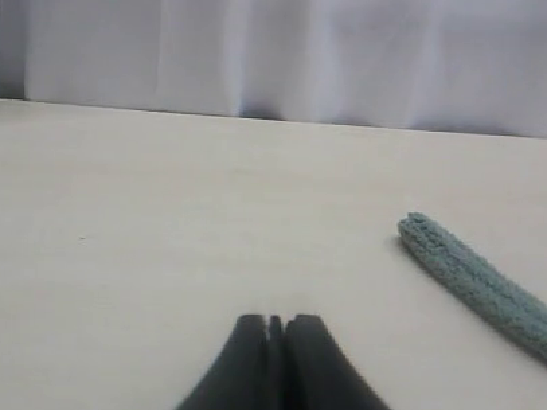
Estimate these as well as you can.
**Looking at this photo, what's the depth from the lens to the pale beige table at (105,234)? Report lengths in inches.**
18.8 inches

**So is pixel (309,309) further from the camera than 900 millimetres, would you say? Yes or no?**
No

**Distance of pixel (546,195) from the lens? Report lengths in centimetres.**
59.2 centimetres

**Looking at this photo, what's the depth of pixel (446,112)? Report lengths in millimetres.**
699 millimetres

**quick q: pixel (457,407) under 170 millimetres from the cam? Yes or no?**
No

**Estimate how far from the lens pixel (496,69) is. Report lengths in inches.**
26.5 inches

